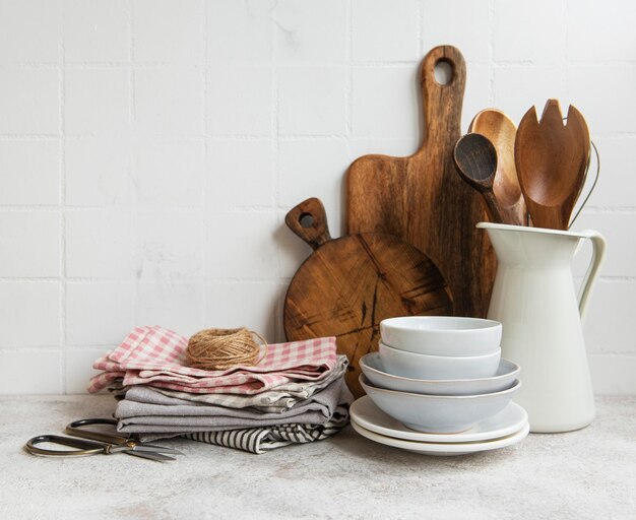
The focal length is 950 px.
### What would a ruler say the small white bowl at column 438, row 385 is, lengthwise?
19 cm

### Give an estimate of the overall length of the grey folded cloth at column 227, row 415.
32 cm

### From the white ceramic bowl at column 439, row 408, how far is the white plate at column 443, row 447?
5 cm

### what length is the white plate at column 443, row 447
22 cm

